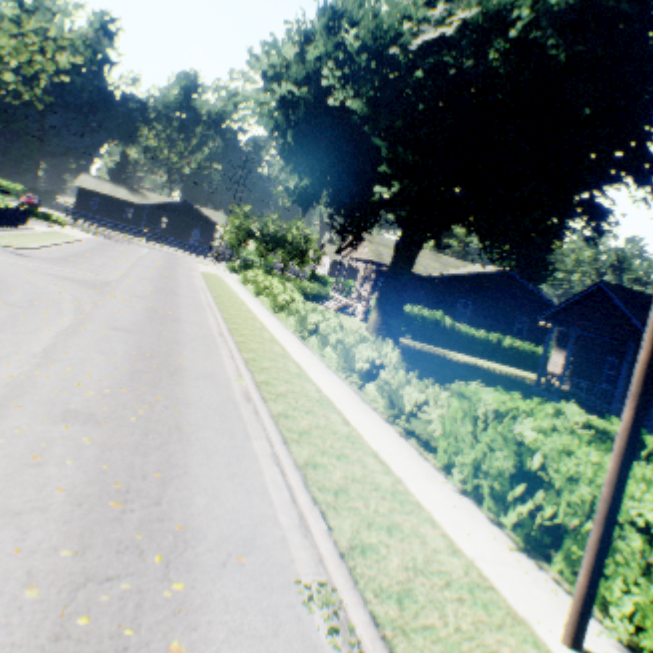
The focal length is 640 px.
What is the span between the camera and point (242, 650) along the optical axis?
556 centimetres

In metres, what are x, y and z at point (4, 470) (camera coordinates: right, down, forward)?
(-3.59, 1.56, 7.38)

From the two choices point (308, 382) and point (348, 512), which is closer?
point (348, 512)

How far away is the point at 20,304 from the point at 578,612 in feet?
49.1

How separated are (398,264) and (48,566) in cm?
2803

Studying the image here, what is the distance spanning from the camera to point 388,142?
89.1ft

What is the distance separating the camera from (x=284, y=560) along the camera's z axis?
731 centimetres

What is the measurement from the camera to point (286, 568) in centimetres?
715

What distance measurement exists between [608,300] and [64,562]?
26.1 m

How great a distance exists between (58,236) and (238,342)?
2838cm

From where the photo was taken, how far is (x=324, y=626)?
247 inches

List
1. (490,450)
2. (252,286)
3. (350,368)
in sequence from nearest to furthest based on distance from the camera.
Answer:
(490,450), (350,368), (252,286)

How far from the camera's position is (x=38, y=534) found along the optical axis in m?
6.32

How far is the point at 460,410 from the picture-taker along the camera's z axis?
12789 mm

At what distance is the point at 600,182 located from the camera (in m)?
33.7

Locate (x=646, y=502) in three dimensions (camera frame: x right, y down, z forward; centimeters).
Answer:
(363, 194, 756)

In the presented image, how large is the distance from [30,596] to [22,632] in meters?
0.44

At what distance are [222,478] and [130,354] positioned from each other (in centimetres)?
668

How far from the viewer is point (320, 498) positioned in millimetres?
9112

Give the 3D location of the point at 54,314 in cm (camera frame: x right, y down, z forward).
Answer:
(-713, -40, 1685)

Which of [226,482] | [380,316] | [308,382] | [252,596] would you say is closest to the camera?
[252,596]

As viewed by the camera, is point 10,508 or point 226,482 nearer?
point 10,508

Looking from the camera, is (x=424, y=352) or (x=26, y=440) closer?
(x=26, y=440)
